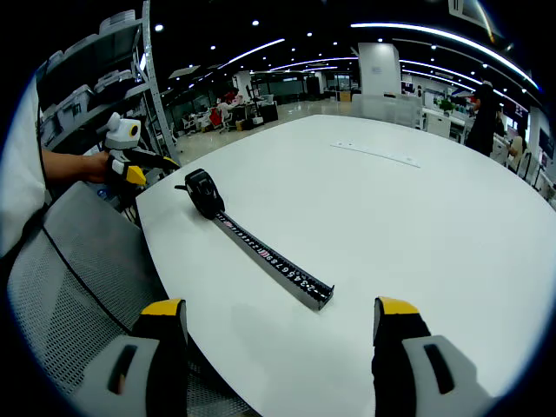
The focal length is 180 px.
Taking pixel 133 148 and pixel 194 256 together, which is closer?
pixel 194 256

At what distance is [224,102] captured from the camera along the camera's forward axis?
4.48m

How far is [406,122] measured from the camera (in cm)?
81.9

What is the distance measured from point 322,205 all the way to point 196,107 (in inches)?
258.66

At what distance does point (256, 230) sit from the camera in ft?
0.95

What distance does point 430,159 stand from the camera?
0.42 metres

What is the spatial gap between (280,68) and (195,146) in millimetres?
4220

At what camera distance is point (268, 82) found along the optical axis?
202.93 inches

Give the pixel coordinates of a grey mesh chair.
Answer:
[77,287]

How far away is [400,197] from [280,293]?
0.928 feet

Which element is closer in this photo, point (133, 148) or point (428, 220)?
point (428, 220)

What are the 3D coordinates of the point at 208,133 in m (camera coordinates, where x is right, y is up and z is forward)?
(-2.146, 2.453, 4.798)

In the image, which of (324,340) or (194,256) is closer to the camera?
(324,340)

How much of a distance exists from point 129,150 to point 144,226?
18.4 cm

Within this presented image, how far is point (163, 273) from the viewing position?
24.1cm

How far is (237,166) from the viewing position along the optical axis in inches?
20.48

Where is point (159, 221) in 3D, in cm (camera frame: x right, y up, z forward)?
(-28.2, -1.5, 36.0)

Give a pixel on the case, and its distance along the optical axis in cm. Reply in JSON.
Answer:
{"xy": [204, 191], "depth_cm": 31.1}

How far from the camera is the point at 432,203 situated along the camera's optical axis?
271 mm
